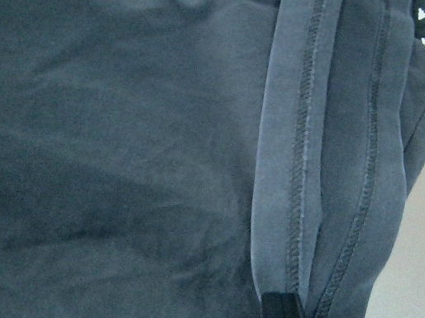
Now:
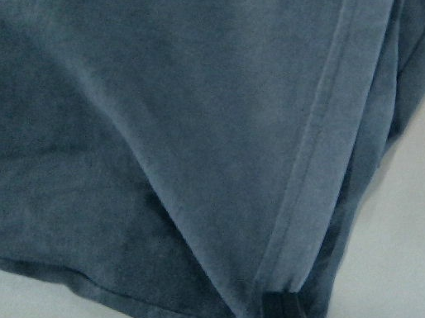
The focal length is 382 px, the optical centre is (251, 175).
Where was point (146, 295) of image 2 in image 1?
out of view
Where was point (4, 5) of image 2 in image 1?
out of view
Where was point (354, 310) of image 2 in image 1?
out of view
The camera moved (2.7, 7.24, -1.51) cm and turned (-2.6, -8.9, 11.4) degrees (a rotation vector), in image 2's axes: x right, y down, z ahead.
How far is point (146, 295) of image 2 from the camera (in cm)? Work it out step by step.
Same point in image 1: out of view, so can't triangulate
Depth ≈ 17.6 cm
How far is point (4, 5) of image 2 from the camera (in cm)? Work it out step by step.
Same point in image 1: out of view, so can't triangulate
Depth ≈ 18.8 cm
